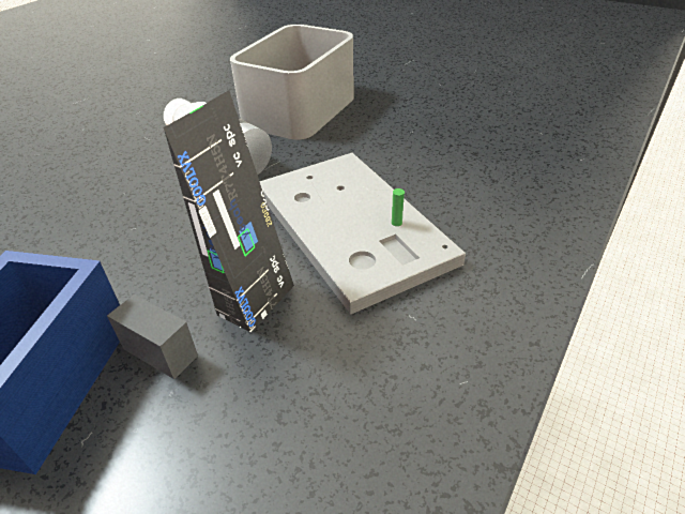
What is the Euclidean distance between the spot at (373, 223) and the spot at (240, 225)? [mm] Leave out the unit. 113
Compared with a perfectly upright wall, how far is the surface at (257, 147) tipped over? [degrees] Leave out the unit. 0
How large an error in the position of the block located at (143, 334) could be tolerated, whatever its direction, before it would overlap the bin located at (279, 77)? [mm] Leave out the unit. 240
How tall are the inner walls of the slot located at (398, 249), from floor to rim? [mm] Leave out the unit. 4
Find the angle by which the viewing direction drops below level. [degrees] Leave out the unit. 42
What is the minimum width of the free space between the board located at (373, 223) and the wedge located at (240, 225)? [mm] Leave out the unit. 20
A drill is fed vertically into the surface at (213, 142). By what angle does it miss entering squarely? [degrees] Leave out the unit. 78
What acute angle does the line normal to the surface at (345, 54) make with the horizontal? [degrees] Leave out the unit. 0
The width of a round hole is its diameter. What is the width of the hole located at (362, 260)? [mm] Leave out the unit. 18
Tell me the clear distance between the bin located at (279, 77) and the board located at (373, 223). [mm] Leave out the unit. 62
